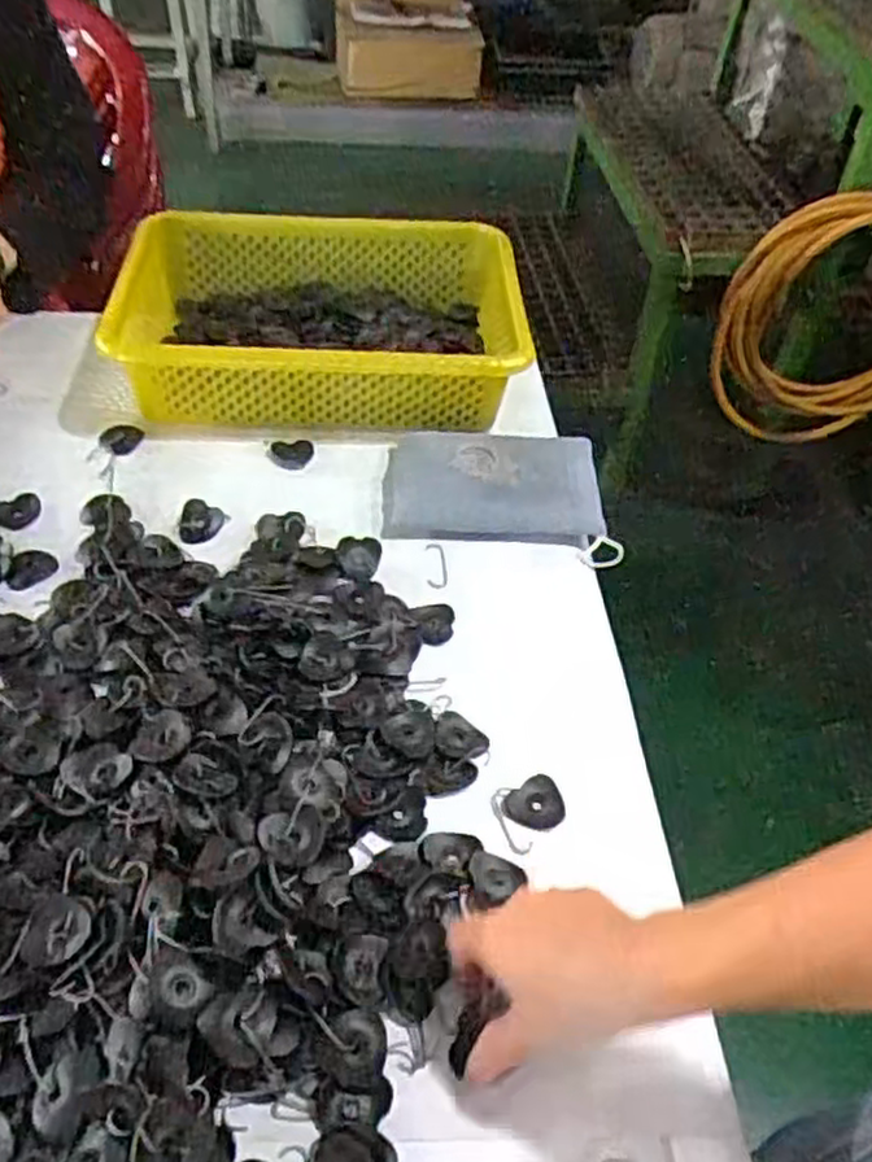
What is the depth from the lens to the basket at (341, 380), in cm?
84.8
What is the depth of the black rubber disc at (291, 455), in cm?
78.3
